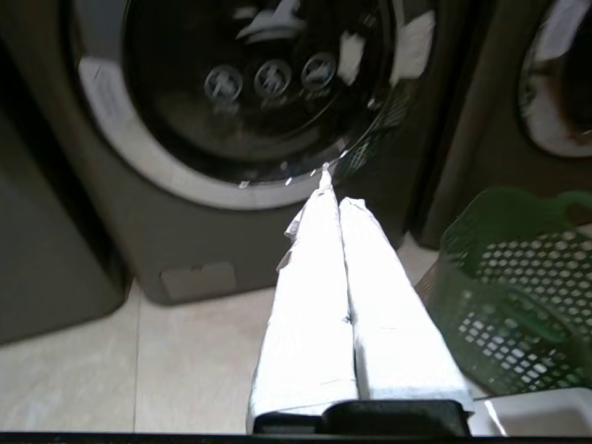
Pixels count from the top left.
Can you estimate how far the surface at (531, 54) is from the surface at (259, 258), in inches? 25.3 in
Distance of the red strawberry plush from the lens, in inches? not visible
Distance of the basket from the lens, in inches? 33.9 in
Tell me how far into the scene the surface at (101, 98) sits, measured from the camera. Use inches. 22.1 in
